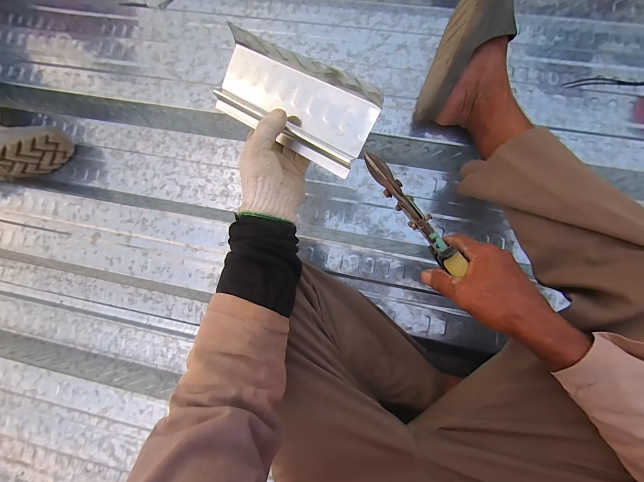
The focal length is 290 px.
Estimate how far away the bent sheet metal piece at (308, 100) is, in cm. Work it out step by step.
Endpoints: (227, 66), (368, 136)
Actual size ~ 20.3 cm
Apparent size = sqrt((368 - 227)**2 + (136 - 66)**2) = 157 px
Distance from the camera = focal length * actual size / apparent size = 290 * 20.3 / 157 = 37.5 cm
